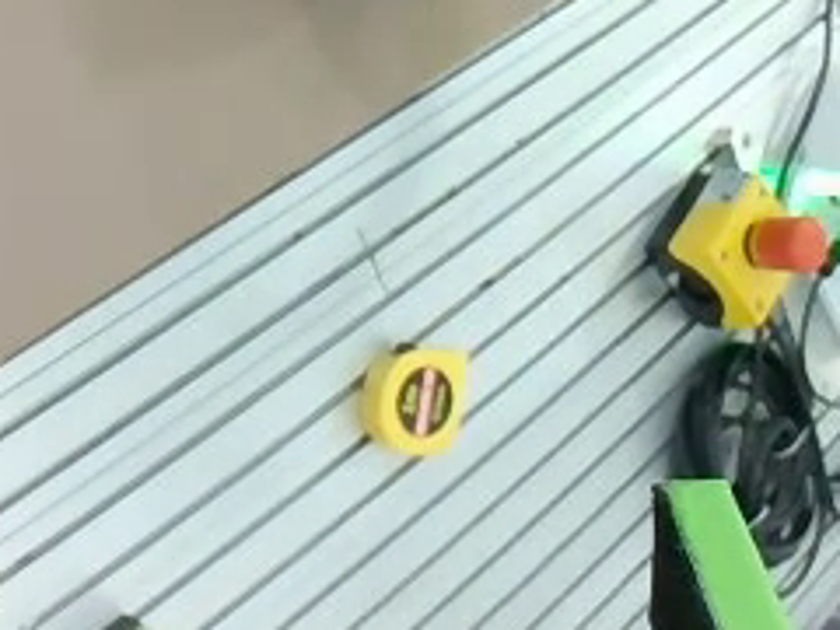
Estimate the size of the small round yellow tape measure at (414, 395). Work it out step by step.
True size: about 5.7 cm
Edges: (409, 452), (420, 347)
Apparent size = sqrt((420 - 409)^2 + (452 - 347)^2) = 106 px
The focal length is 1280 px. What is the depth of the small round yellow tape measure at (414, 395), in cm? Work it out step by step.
Depth = focal length * true size / apparent size = 1280 * 5.7 / 106 = 68.8 cm
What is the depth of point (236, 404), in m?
0.653
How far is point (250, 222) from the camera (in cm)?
65.8
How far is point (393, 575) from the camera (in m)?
0.711
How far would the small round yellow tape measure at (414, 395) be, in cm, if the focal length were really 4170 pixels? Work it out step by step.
Depth = focal length * true size / apparent size = 4170 * 5.7 / 106 = 224.2 cm
